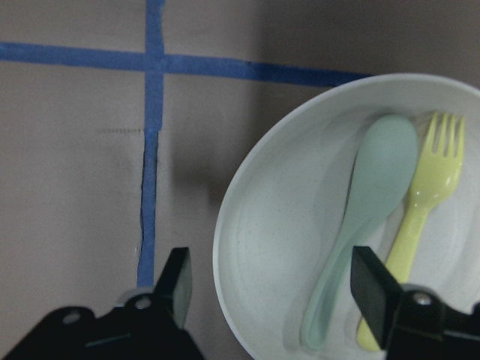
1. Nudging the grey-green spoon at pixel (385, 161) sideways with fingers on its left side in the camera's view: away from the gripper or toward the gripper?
away from the gripper
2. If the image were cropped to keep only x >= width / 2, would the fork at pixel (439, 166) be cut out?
no
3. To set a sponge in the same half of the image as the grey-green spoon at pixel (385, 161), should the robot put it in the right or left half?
right
